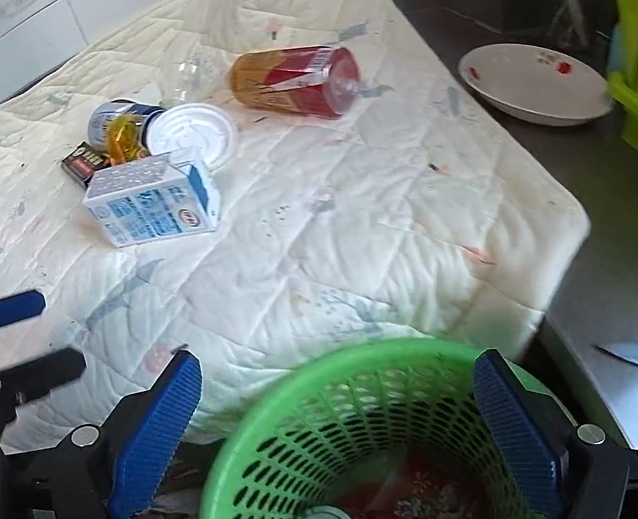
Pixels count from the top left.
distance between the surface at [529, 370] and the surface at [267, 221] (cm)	24.1
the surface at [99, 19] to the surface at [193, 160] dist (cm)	43.7
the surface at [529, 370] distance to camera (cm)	26.8
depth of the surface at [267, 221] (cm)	32.3
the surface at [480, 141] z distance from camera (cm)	33.3
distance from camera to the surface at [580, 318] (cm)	22.7
